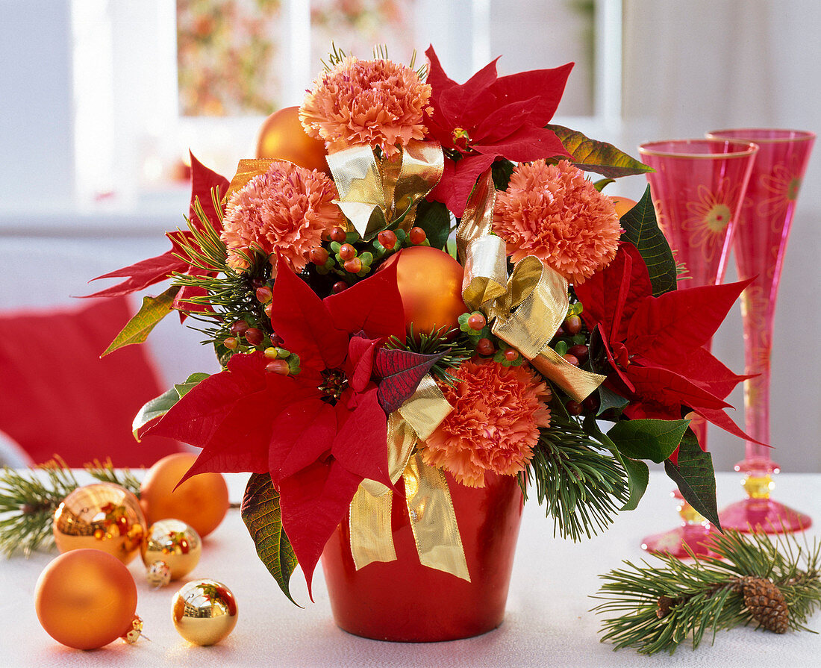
**Question:** Looking at the picture, what's the actual width of the red ceramic pot? I need it in cm. Round it. Leave out the unit.
**Answer:** 11

**Question:** Looking at the picture, what's the actual width of the sprig of evergreen at column 575, row 479? I need it in cm. Round it. Leave out the unit.
**Answer:** 6

**Question:** Looking at the picture, what's the actual width of the orange carnation at column 489, row 421? I need it in cm. Round it. Leave out the unit.
**Answer:** 6

**Question:** Looking at the picture, what's the actual width of the flower arrangement? I need it in cm. Round it. Leave out the unit.
**Answer:** 31

**Question:** Which would the camera see as farther away: the orange carnation at column 489, row 421 or the pink champagne flute at column 704, row 257?
**Answer:** pink champagne flute

**Question:** What would the pink champagne flute at column 704, row 257 measure tip to tip? I need it in cm. Round it. Leave out the unit.
**Answer:** 27

